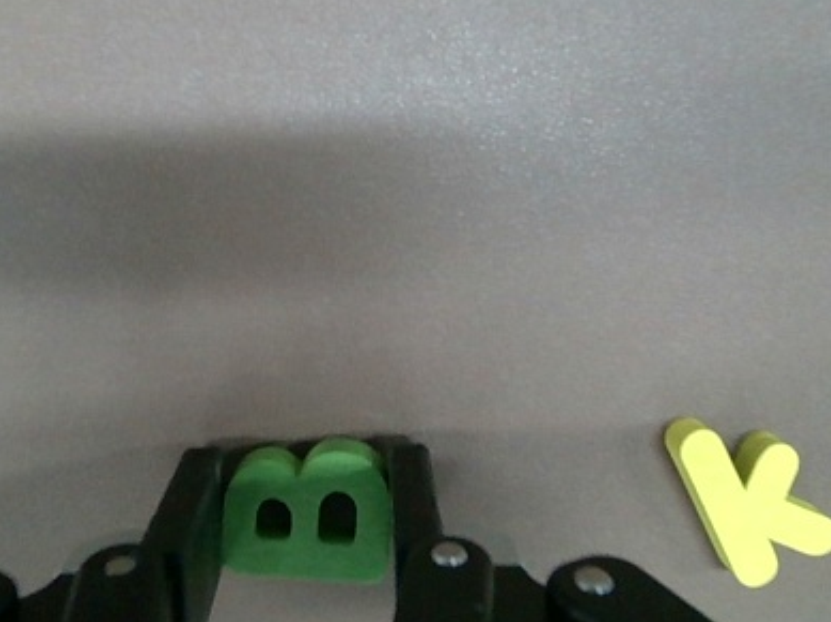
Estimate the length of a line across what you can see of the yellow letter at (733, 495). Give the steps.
Physical size: about 2.2 cm
Edges: (697, 514), (801, 462)
Size in the image = sqrt((801 - 697)^2 + (514 - 462)^2) = 116 px
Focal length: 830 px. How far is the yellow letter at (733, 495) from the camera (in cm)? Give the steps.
Distance = focal length * physical size / size in the image = 830 * 2.2 / 116 = 15.7 cm
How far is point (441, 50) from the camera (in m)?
0.16
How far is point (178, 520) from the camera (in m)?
0.13
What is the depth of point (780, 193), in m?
0.16
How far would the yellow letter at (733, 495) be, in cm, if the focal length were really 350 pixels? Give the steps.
Distance = focal length * physical size / size in the image = 350 * 2.2 / 116 = 6.6 cm
